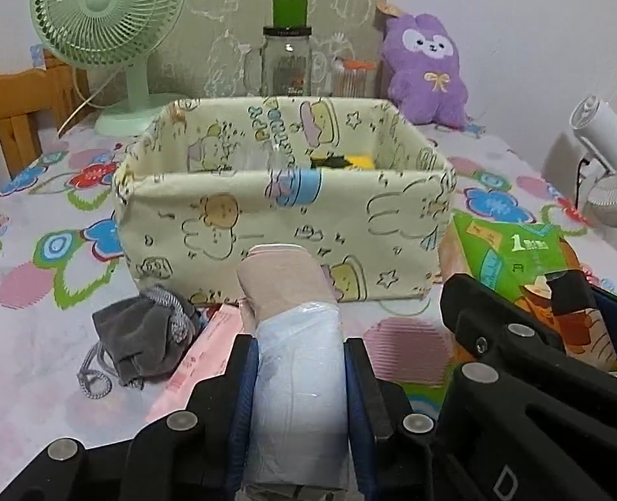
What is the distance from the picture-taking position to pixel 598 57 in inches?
25.75

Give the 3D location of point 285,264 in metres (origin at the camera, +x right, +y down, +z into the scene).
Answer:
(-0.008, 0.005, 0.135)

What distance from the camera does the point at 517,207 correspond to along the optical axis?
385 millimetres

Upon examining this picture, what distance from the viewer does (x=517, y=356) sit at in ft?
0.246

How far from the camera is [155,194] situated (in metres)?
0.192

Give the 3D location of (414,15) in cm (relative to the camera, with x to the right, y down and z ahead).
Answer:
(19.6, -42.6, 61.0)

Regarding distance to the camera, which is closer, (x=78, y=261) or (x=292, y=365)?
(x=292, y=365)

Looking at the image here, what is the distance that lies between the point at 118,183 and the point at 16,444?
0.161 m

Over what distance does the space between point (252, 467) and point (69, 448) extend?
43mm

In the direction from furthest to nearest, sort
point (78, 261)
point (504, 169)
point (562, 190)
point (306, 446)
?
point (562, 190), point (504, 169), point (78, 261), point (306, 446)

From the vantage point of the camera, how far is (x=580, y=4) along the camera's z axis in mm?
583

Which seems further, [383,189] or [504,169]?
[504,169]

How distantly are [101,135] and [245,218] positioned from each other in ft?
1.478

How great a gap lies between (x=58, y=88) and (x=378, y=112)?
1.978 ft

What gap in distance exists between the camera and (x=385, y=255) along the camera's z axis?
237 millimetres

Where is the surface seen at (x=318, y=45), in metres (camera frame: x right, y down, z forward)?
(0.020, -0.365, 0.640)

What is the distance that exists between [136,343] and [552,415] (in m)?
0.185

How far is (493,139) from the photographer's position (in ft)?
1.842

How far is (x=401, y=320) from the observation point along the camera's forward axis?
0.253 metres

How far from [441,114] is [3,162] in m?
0.886

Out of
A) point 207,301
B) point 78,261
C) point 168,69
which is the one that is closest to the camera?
point 207,301

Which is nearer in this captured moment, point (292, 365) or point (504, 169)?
point (292, 365)

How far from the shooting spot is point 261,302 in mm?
126
